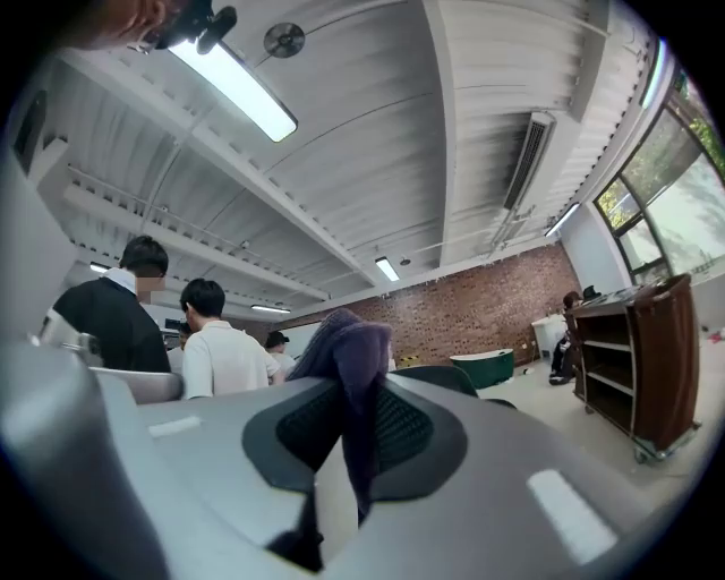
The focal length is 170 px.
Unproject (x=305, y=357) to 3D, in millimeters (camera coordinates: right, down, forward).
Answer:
(-34, 47, 95)

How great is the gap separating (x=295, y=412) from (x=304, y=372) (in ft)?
0.125

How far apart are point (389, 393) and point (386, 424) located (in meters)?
0.020

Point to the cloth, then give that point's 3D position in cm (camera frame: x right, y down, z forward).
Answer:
(346, 367), at (-0.9, 4.9, 8.8)

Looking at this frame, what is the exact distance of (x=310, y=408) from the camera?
66mm

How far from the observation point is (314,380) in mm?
84

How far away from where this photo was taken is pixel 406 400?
6.6cm

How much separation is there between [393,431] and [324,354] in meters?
0.056

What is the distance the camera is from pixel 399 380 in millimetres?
86

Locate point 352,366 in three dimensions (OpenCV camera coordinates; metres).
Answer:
(-0.005, 0.048, 0.088)

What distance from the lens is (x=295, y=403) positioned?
0.060m

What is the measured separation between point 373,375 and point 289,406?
4.9 cm

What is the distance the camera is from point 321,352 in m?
0.092

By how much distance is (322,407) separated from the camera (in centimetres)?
7.3

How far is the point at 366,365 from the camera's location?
0.294ft
